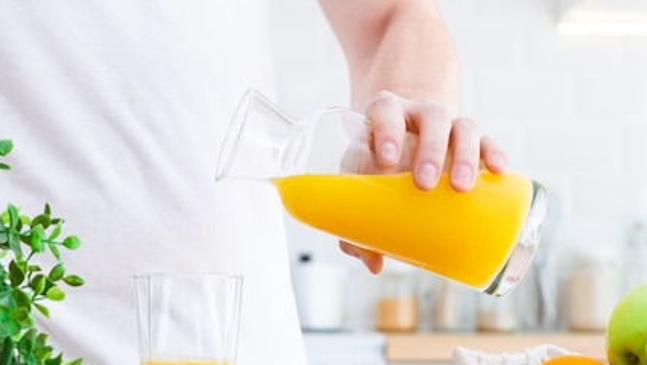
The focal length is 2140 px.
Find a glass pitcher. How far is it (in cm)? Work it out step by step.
Position in the image: (383, 196)
Edges: (228, 133), (532, 254)
Size in the image = √((532 - 228)² + (254 - 133)²) = 327 px
Real size ≈ 24.0 cm
Depth = focal length · real size / size in the image = 2140 · 24.0 / 327 = 157.1 cm
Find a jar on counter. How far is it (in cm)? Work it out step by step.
Position in the image: (593, 291)
Edges: (585, 330), (599, 250)
Size in the image = √((599 - 585)² + (330 - 250)²) = 81 px
Real size ≈ 12.8 cm
Depth = focal length · real size / size in the image = 2140 · 12.8 / 81 = 338.2 cm
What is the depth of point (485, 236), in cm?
156.8
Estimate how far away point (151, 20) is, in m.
1.947
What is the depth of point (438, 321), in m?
3.408
